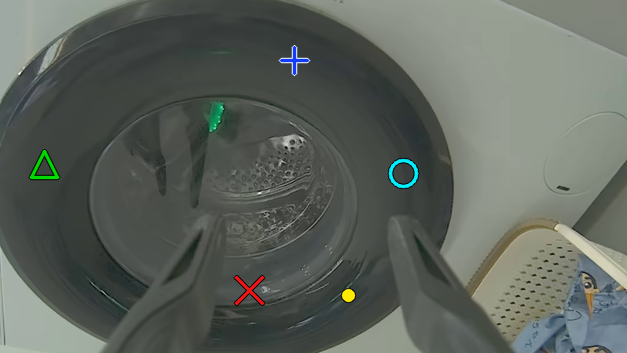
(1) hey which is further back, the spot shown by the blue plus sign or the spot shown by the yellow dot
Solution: spot shown by the yellow dot
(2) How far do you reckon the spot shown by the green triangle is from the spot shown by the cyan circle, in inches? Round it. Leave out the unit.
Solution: 13
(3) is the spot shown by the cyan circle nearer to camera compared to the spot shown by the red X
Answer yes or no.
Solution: Yes.
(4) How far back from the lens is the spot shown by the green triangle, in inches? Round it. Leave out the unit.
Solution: 14
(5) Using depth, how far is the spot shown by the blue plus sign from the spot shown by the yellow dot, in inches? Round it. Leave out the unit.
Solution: 11
